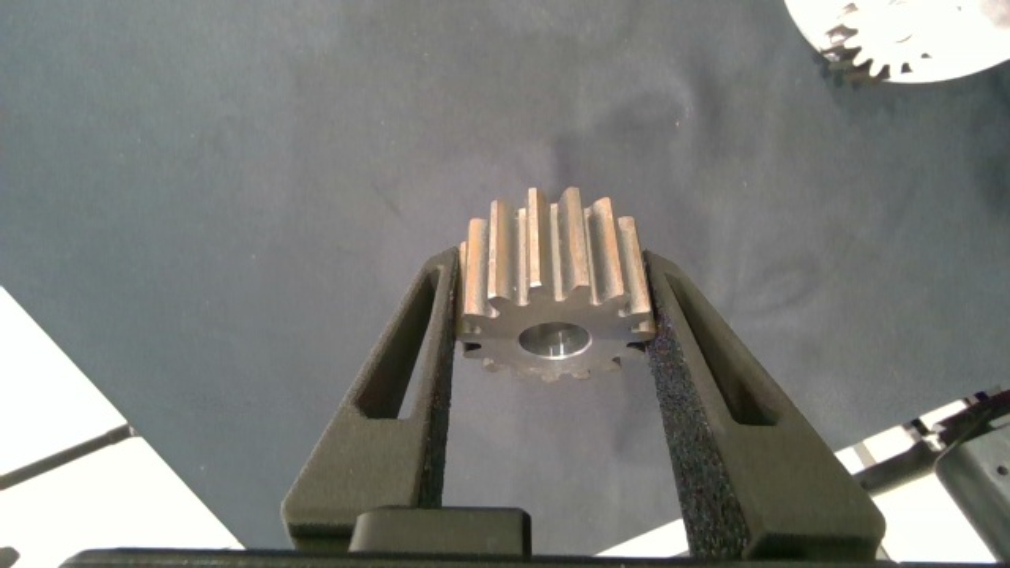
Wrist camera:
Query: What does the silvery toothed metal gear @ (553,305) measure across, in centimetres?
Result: Something like 3.8 cm.
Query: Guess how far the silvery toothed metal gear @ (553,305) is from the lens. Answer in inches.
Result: Its depth is about 4.1 in.
